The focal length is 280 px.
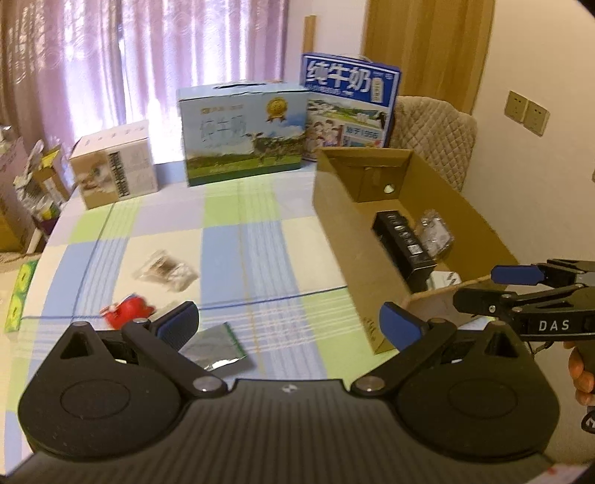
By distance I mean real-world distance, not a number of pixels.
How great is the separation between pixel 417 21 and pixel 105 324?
979 millimetres

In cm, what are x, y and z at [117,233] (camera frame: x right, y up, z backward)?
(-33.2, 0.8, -46.1)

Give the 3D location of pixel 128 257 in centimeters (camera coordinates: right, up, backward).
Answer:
(-28.0, -3.6, -42.3)

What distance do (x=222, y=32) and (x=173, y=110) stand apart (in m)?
0.498

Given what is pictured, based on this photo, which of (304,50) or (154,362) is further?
(304,50)

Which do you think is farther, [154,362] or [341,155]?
[341,155]

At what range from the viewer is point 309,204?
22.31 inches

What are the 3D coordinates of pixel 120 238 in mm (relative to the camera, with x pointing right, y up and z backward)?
(-319, -2, -454)

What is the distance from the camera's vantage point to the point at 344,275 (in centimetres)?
42.1

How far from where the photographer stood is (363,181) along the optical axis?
54.5 cm

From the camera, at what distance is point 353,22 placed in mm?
578

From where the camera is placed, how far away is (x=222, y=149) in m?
0.556

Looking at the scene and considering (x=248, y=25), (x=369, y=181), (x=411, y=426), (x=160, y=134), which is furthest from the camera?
(x=160, y=134)

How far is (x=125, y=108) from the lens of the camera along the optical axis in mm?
1173

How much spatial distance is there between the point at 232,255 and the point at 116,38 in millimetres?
1335

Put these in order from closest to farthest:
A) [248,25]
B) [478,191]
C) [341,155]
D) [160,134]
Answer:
[341,155] < [478,191] < [248,25] < [160,134]

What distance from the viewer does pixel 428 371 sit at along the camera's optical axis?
60 millimetres

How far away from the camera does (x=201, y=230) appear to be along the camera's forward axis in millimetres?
489

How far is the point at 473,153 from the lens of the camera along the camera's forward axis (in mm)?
826

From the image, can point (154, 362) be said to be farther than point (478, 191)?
No

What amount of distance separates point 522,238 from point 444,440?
971 mm

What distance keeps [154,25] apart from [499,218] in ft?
5.602

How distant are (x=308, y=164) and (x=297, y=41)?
0.762 meters
